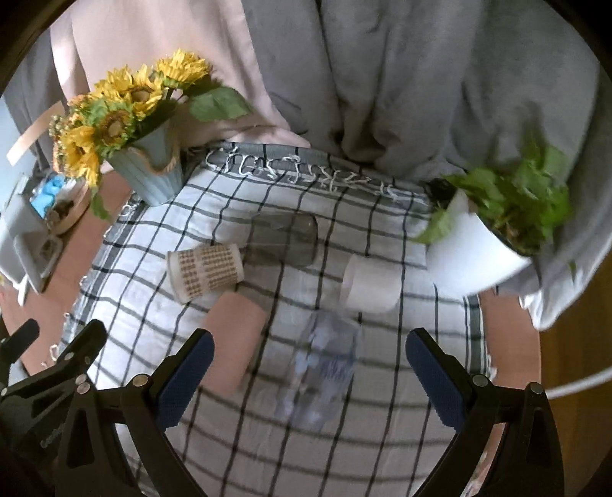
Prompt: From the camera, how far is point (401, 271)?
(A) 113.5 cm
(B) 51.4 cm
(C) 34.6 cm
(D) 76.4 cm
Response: (C) 34.6 cm

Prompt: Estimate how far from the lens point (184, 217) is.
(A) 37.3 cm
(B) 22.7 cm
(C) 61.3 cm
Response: (A) 37.3 cm

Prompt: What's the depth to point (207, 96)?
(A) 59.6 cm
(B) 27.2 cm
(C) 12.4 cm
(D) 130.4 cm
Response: (B) 27.2 cm

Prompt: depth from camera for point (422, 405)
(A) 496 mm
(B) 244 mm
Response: (B) 244 mm

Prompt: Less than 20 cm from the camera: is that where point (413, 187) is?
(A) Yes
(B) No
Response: (B) No

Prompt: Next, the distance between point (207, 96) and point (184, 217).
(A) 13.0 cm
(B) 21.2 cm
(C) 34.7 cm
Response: (B) 21.2 cm

